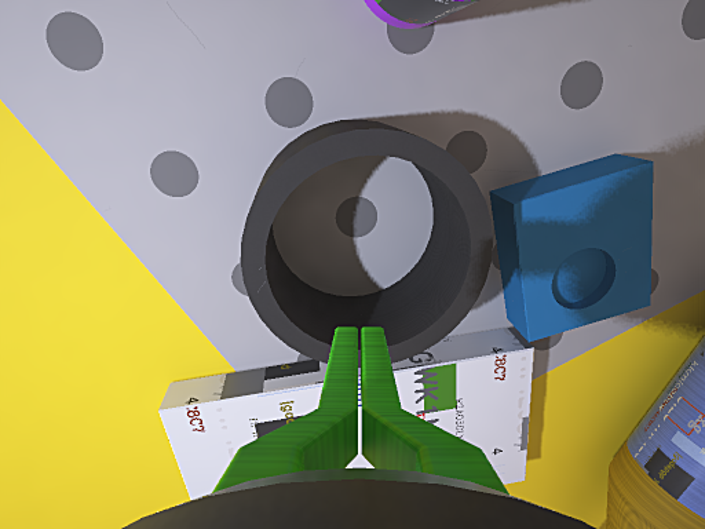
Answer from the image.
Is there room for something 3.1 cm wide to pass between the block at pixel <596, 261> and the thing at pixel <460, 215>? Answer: No
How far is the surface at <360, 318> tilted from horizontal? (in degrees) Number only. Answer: 90
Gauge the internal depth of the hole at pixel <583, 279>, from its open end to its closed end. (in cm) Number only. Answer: 0.7
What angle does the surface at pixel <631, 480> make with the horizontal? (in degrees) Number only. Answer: 86
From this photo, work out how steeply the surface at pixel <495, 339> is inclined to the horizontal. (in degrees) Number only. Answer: 90
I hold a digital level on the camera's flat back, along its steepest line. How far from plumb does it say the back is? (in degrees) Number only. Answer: 67
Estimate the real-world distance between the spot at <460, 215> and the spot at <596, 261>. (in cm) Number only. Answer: 8.9
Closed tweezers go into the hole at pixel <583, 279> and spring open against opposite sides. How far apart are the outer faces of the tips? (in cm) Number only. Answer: 3.1
